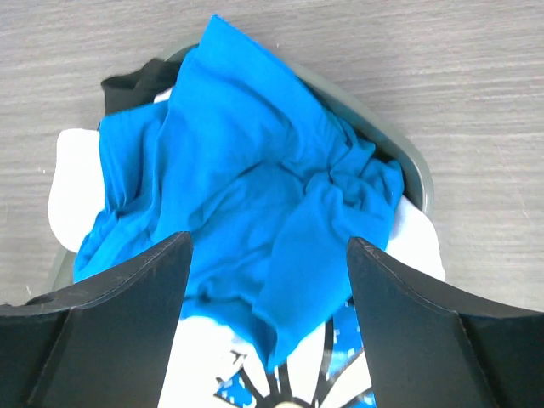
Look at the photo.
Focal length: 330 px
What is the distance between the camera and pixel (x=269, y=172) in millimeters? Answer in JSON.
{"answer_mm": 270}
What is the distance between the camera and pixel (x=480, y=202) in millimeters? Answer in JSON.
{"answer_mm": 297}
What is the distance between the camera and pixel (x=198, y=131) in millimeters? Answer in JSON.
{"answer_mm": 243}
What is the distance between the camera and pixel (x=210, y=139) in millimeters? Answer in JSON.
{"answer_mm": 242}
